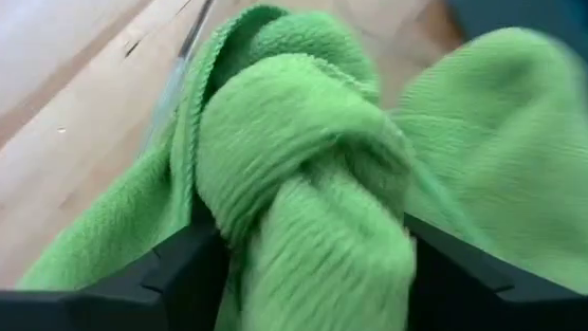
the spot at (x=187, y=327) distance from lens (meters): 0.07
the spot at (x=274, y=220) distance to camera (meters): 0.08
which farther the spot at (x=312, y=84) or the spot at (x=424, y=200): spot at (x=424, y=200)
